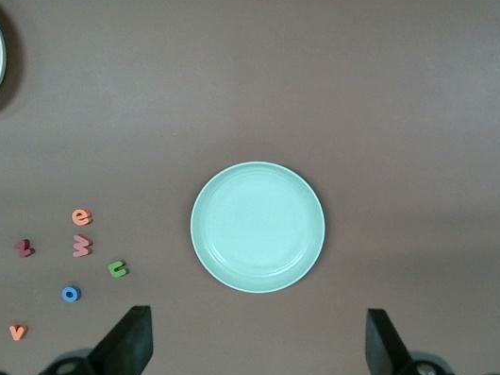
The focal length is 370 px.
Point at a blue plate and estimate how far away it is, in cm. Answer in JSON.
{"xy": [258, 229], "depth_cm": 55.8}
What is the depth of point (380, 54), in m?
0.529
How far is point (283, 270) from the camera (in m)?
0.563
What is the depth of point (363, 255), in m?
0.565
